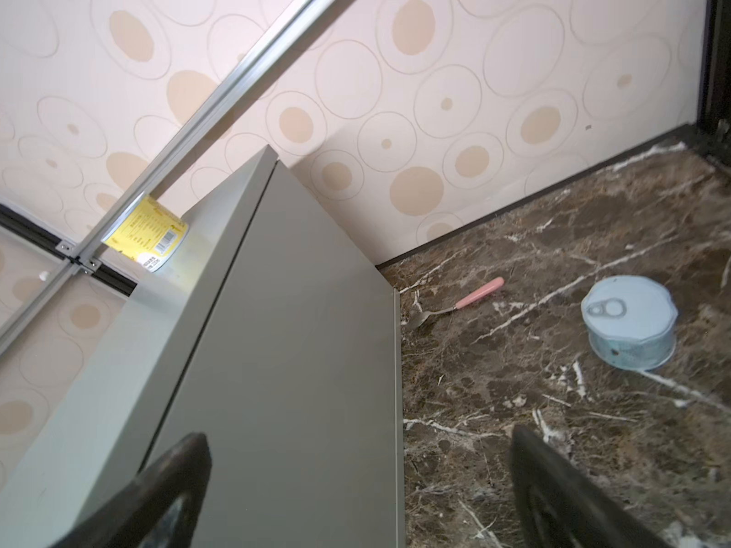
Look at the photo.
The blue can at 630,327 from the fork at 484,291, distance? 19.4 cm
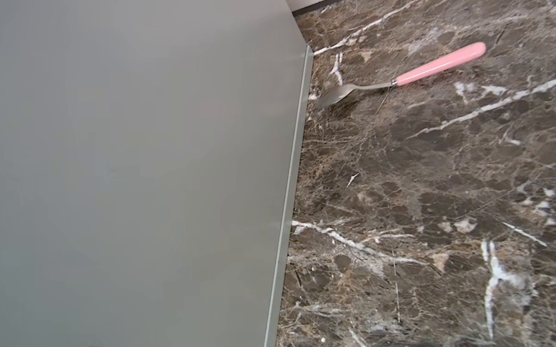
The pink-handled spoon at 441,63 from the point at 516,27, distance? 7.6 cm
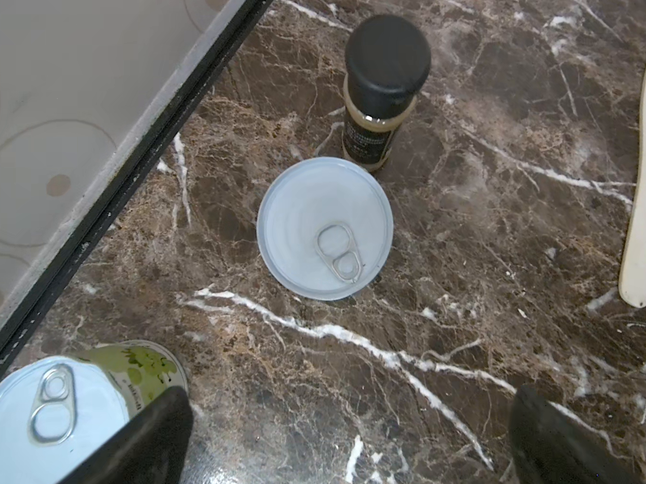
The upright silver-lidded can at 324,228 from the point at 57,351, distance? 20.0 cm
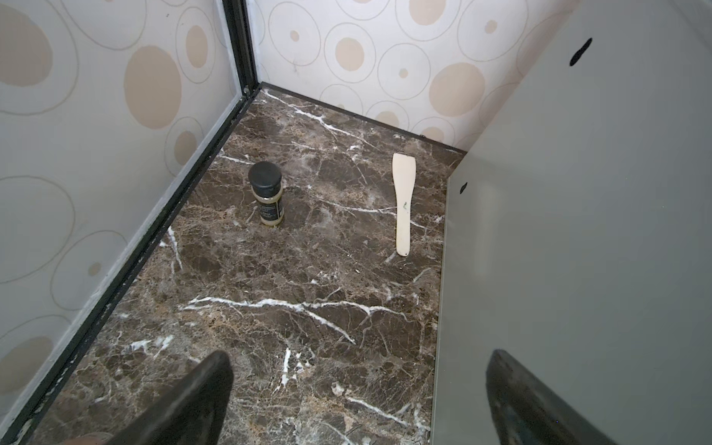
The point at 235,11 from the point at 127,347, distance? 52.1 cm
